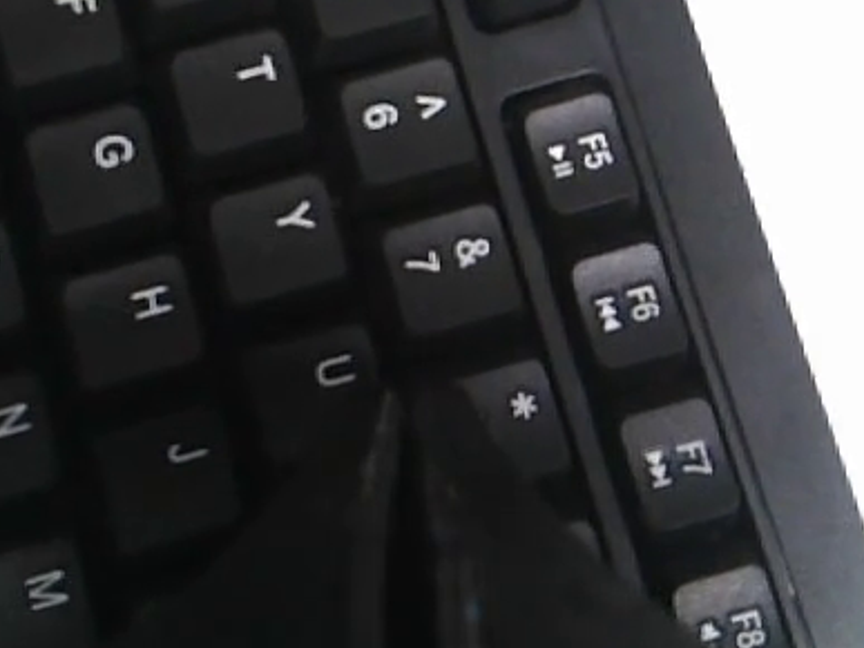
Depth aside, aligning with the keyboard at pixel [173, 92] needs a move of twenty-eight millimetres to the left and forty-one millimetres up.
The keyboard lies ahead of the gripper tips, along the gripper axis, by thirty millimetres.
